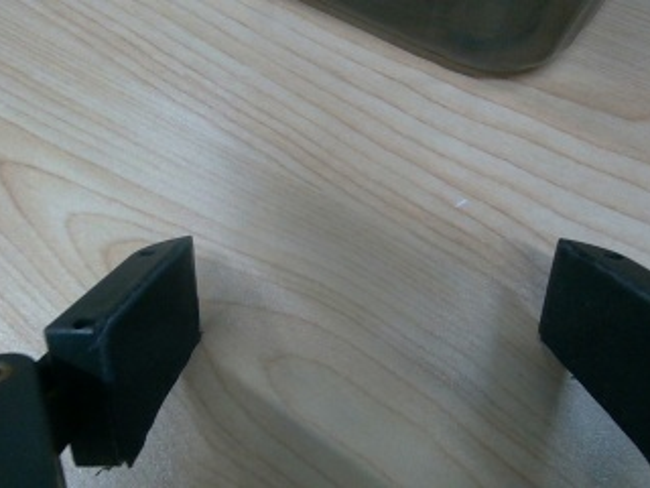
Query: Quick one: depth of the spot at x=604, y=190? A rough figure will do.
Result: around 5 inches
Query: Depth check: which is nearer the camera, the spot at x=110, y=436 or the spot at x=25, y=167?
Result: the spot at x=110, y=436
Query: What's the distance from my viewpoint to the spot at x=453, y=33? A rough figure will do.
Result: around 5 inches
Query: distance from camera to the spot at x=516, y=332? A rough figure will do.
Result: around 4 inches
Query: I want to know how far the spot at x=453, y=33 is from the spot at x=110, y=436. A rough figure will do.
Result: around 6 inches
